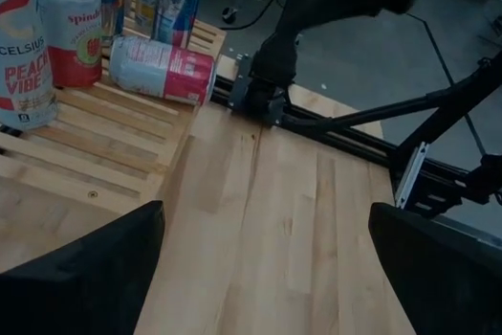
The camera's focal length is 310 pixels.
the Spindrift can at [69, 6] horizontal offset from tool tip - left 18.1 centimeters
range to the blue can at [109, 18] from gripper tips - 40.2 centimeters
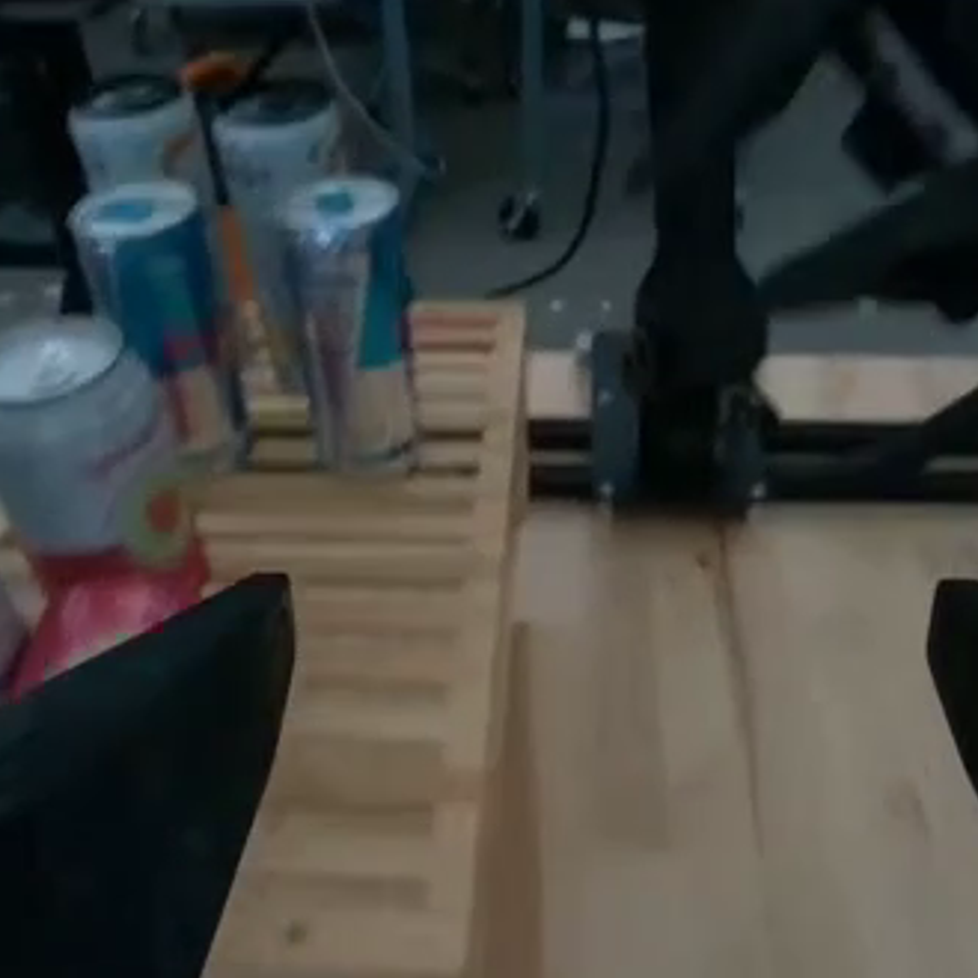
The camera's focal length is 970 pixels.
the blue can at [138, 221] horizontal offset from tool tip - left 18.3 centimeters
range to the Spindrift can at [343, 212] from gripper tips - 33.1 centimeters
